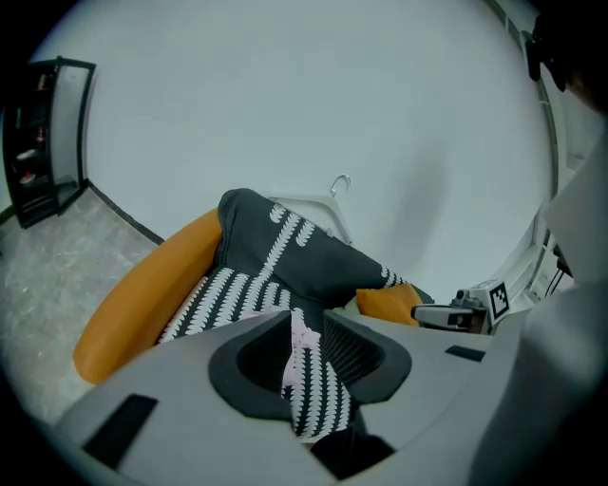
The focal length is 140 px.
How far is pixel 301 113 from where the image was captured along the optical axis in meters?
0.37

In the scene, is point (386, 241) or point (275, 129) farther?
point (386, 241)

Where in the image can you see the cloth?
(302,335)

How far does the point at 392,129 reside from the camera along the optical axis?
1.212 ft

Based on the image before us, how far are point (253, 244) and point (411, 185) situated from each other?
63.5 centimetres

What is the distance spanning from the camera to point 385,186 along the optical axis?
1.529 feet

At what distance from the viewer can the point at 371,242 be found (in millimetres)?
561

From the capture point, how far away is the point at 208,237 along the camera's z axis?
38.8cm

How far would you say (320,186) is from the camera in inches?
19.27

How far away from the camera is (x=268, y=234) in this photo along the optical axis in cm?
49.8

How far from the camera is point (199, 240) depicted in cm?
35.4

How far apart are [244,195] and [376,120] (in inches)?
20.40

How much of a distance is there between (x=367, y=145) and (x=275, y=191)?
1.172 ft

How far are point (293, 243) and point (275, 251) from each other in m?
0.07

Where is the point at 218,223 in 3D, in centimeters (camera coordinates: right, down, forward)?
(-28.1, -6.1, 43.0)

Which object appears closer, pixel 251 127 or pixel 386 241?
pixel 251 127

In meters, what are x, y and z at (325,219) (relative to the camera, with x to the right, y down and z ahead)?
(0.079, -0.084, 0.536)
